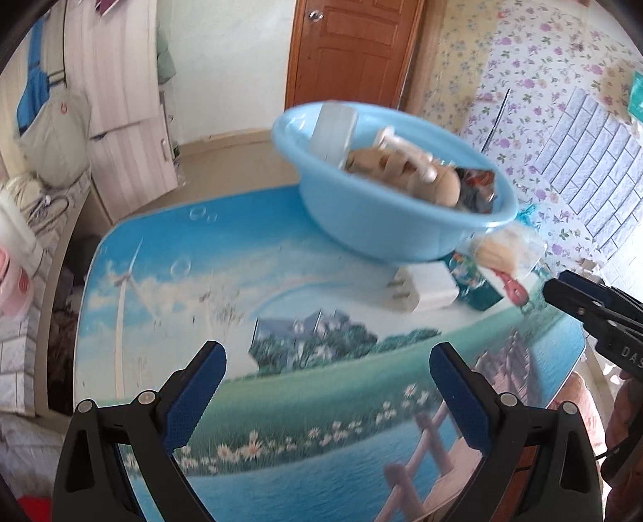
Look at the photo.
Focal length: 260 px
As seen in the photo, which lies farther from the camera: the spot at pixel 310,388 or the spot at pixel 158,422?
the spot at pixel 310,388
Can you tell me which is farther away, the spot at pixel 137,313 or the spot at pixel 215,78?
the spot at pixel 215,78
How far back from the lens is the spot at pixel 402,307, in cm? No need to be exact.
roughly 21 cm
From where this photo was taken, how far away is the spot at pixel 334,217, in cm? No need to be exact.
roughly 21 cm
Give the depth of the spot at pixel 273,130 relative to the camera. Answer in cm. No need to be exact.
roughly 20 cm
distance from the spot at pixel 402,307 to the spot at pixel 158,422, in cm? No need to be exact.
roughly 20 cm
